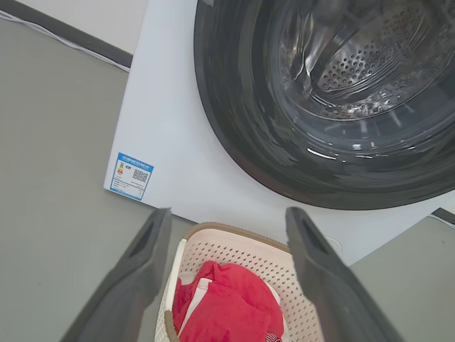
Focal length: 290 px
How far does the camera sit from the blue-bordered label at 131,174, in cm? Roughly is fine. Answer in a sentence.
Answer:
The camera sees the blue-bordered label at 131,174 at a depth of 58 cm.
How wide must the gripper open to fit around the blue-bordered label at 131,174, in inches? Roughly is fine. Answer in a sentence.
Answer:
To grasp the blue-bordered label at 131,174, the gripper must open about 3 in.
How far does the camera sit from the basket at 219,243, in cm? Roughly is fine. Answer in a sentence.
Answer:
The basket at 219,243 has a depth from the camera of 55 cm.
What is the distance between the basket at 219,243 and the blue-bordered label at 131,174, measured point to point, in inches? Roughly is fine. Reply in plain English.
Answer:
Straight-line distance, the basket at 219,243 to the blue-bordered label at 131,174: 9 in.
